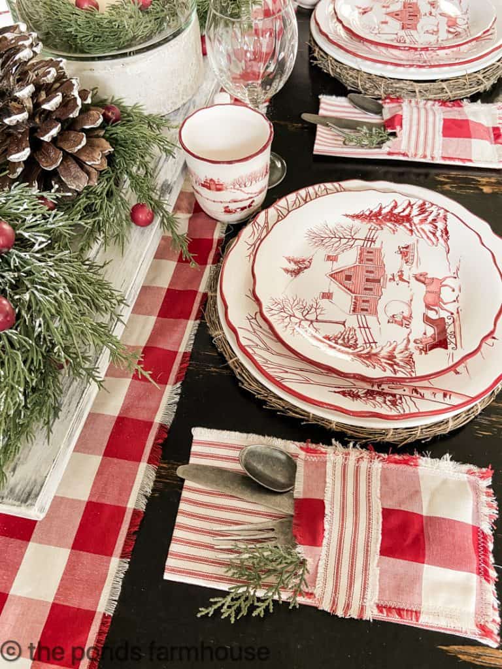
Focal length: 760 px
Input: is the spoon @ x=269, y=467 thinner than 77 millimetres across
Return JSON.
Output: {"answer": true}
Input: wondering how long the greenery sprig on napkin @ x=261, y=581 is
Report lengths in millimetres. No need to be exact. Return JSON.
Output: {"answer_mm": 90}
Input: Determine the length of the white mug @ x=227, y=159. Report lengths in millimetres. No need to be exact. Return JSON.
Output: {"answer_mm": 118}
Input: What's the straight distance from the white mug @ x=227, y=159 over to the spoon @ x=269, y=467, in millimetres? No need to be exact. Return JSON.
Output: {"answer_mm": 340}
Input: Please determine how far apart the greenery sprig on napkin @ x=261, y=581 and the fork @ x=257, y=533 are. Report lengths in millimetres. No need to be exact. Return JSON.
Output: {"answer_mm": 38}
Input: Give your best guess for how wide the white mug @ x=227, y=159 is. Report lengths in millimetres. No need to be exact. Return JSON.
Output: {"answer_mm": 83}
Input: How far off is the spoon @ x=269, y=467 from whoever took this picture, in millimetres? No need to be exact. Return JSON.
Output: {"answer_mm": 617}
